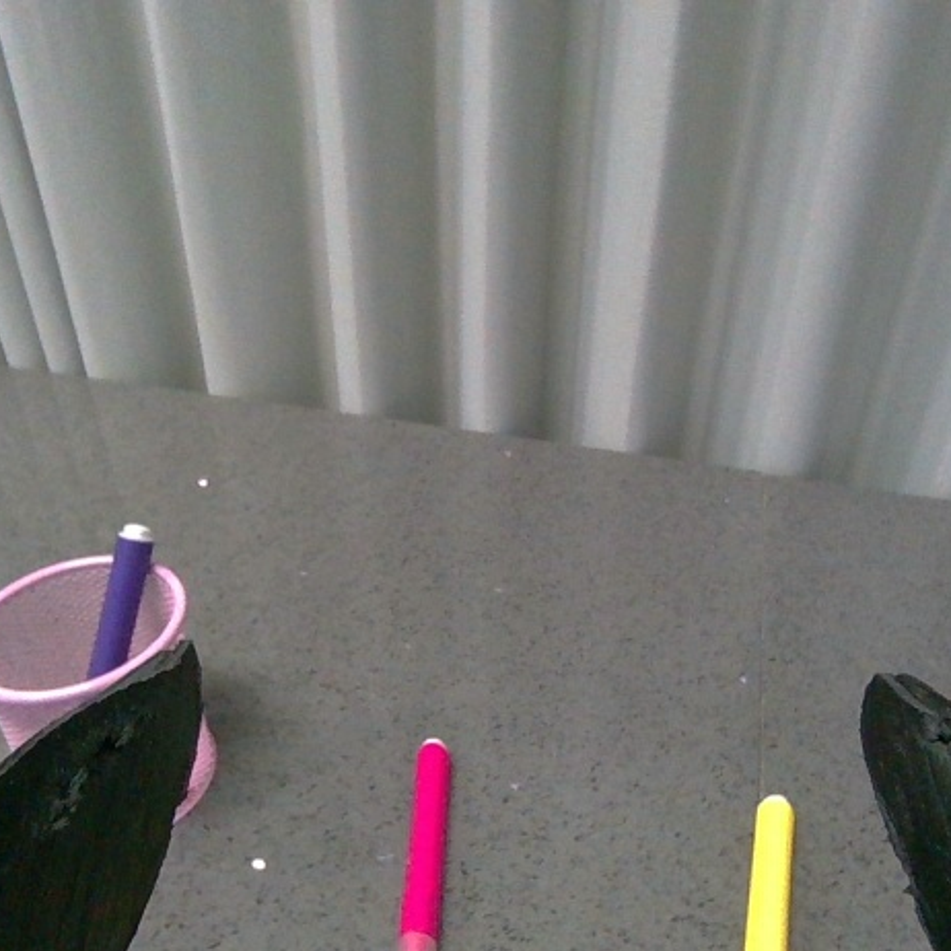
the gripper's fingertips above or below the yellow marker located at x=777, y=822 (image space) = above
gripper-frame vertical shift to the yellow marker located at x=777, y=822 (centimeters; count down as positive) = +22.7
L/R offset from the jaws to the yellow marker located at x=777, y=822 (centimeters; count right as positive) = +12.6
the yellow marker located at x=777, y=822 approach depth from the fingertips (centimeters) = 16.1
